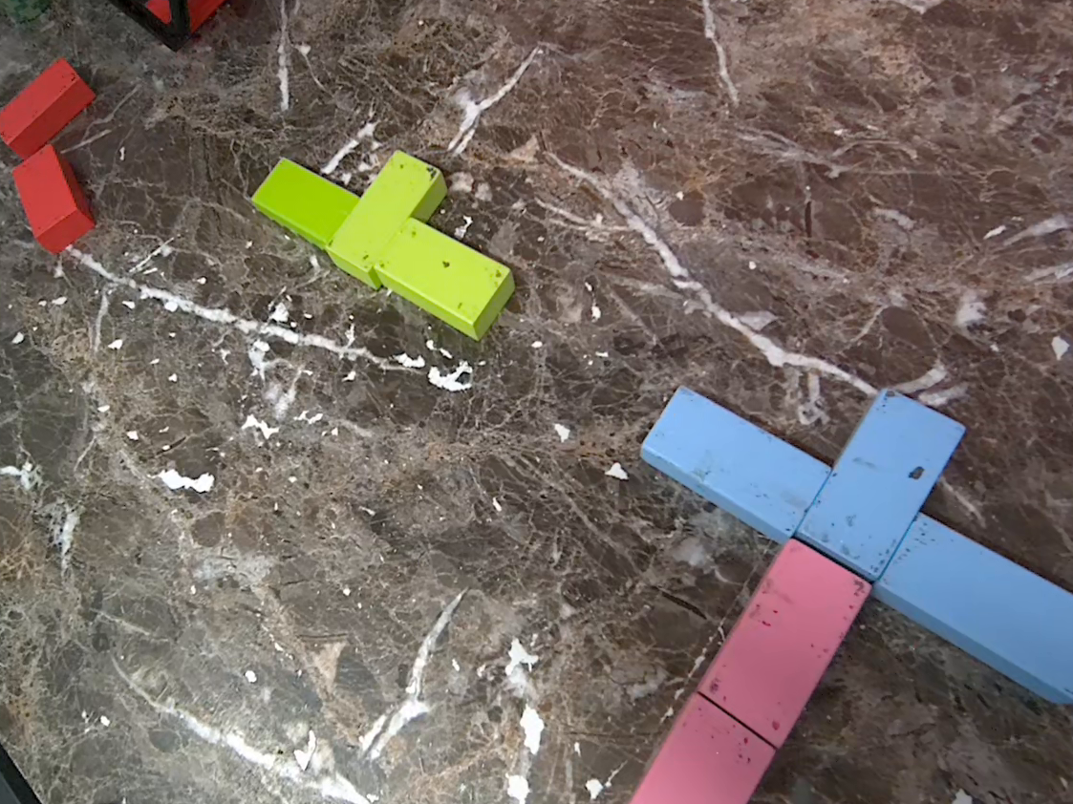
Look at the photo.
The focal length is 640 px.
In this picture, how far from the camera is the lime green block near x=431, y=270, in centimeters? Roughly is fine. 30 cm.
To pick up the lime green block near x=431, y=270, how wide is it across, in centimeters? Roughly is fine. 3 cm.
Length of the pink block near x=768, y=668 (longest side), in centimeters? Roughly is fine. 6 cm.
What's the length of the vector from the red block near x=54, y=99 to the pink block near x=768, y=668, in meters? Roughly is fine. 0.49 m.
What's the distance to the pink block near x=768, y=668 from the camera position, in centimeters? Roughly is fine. 22 cm.
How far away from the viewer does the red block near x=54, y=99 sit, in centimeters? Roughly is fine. 40 cm.
